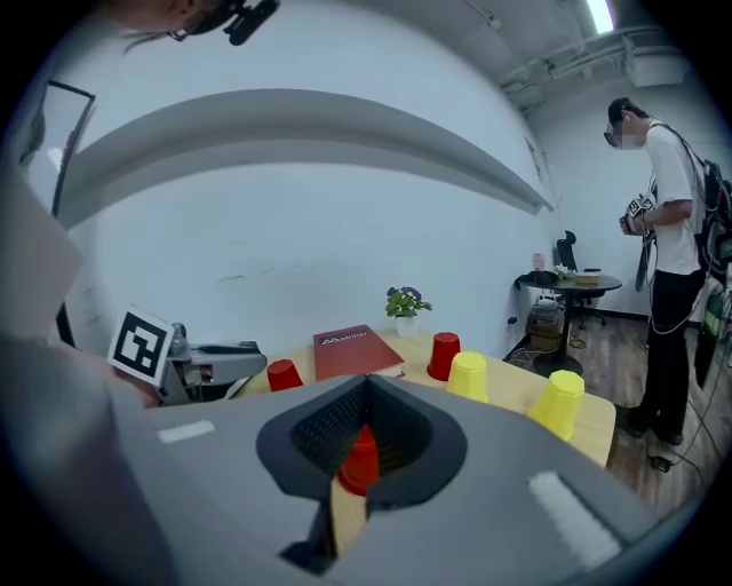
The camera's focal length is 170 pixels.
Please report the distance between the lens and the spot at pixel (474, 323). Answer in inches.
Depth: 35.0 in.
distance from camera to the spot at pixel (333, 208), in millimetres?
About 526 mm.
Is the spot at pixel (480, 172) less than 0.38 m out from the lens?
No
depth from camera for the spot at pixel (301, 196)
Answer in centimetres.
Close to 48.0 cm.
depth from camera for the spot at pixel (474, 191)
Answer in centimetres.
About 85.4 cm.
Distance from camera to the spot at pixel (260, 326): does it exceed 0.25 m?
Yes
